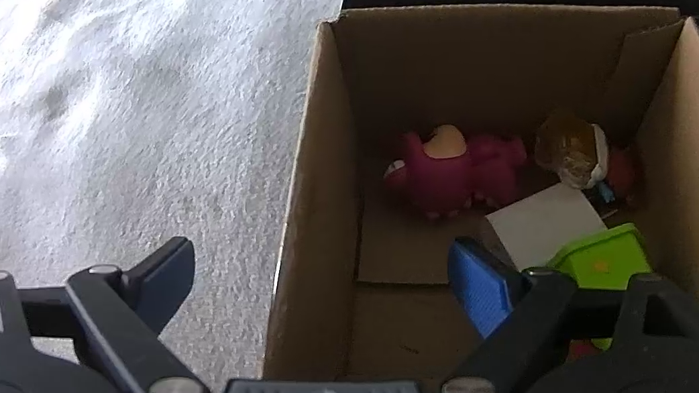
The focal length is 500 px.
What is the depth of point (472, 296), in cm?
11.5
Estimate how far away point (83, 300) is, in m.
0.08
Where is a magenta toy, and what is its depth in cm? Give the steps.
Pixel: (441, 174)
Opposite edges: (447, 124), (462, 208)
Apparent size = √((462 − 447)² + (208 − 124)²) = 85 px
Actual size ≈ 3.8 cm
Depth = focal length × actual size ÷ apparent size = 500 × 3.8 ÷ 85 = 22.4 cm
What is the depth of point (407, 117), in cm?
22.4
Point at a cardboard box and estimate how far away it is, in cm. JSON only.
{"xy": [363, 306], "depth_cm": 20.9}
